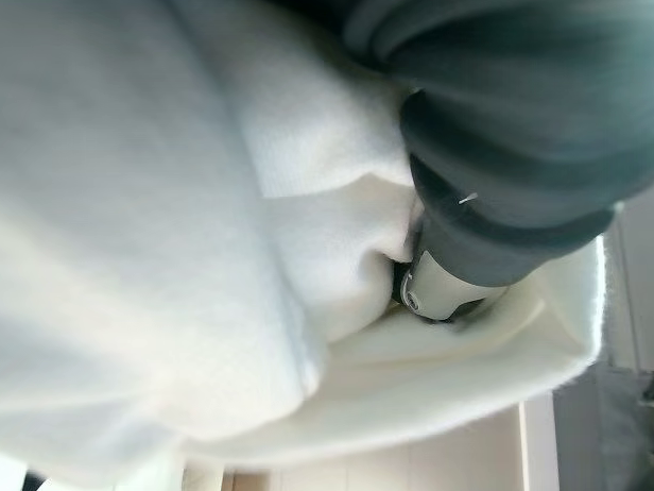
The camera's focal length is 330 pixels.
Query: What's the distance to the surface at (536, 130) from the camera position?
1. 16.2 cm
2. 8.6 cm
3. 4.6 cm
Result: 3
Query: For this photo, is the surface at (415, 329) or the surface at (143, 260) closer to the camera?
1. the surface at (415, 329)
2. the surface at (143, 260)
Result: 2
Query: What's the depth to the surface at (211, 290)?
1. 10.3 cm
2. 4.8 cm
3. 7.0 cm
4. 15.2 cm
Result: 3
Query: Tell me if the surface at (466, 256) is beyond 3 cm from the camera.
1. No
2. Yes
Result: 2
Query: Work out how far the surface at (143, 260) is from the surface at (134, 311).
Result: 1.1 cm
